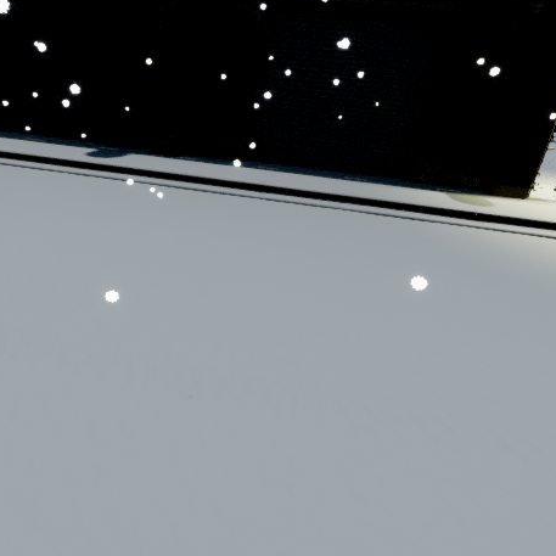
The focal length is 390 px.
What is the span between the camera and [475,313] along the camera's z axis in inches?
213

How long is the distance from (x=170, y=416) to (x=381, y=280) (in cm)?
387

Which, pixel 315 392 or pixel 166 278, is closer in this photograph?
pixel 315 392

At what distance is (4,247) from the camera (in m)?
5.24

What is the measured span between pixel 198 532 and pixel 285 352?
1.91m

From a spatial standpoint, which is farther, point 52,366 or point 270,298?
point 270,298

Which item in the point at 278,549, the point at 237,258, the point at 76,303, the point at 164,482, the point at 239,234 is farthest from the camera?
the point at 239,234

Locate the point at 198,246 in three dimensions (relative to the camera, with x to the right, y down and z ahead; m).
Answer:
(-1.30, -0.53, 6.21)

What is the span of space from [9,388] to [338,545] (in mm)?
2708

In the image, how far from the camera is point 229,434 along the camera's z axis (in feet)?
9.95

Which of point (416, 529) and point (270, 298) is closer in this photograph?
point (416, 529)

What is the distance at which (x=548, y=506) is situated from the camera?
2982 mm

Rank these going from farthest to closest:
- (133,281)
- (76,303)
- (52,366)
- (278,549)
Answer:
(133,281), (76,303), (52,366), (278,549)

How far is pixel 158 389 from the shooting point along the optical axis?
130 inches

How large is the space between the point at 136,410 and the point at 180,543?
3.50ft

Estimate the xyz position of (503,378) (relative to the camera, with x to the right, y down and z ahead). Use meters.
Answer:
(2.21, 0.98, 4.21)

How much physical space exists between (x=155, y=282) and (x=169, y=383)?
1.89 metres

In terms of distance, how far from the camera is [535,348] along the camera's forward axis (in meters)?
4.84

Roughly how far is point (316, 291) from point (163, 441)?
2996 mm

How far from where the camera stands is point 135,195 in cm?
833

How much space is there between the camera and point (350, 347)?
4.29 m

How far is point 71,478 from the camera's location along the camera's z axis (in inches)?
97.9

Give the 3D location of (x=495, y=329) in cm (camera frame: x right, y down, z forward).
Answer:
(261, 60, 509)
